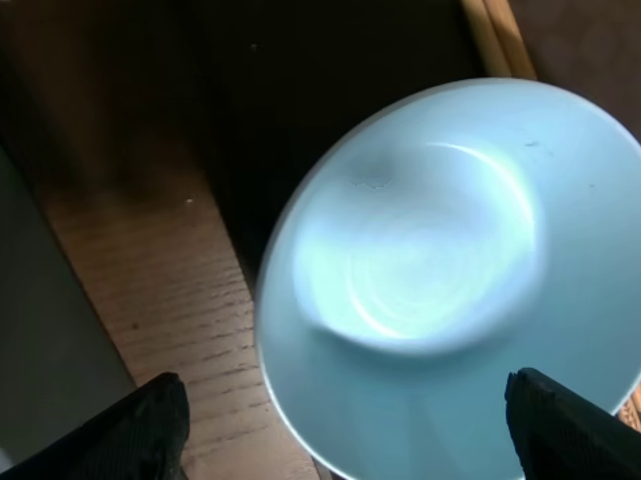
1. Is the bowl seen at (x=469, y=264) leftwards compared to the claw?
No
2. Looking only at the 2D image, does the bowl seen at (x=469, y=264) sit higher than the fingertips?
Yes
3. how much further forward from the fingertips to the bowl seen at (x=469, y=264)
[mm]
70
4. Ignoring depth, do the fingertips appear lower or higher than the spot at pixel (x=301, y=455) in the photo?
Higher
